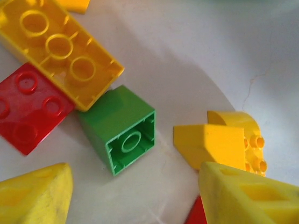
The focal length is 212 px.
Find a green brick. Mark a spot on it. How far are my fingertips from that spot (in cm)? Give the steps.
Where the fingertips would meet: at (135, 173), depth ~ 9.4 cm
Green brick: at (120, 130), depth ~ 10.2 cm
Forward = object depth - fingertip depth = 10.2 - 9.4 = 0.8 cm
Right of the fingertips ~ -0.7 cm
Down from the fingertips ~ -1.8 cm
Distance = sqrt(forward**2 + right**2 + down**2) = sqrt(0.8**2 + (-0.7)**2 + (-1.8)**2) = 2.1 cm
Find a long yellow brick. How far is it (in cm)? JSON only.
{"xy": [54, 46], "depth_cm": 10.5}
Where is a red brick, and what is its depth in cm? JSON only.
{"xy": [22, 106], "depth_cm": 9.4}
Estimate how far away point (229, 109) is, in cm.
17.2
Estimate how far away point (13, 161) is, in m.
0.107
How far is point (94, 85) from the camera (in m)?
0.109
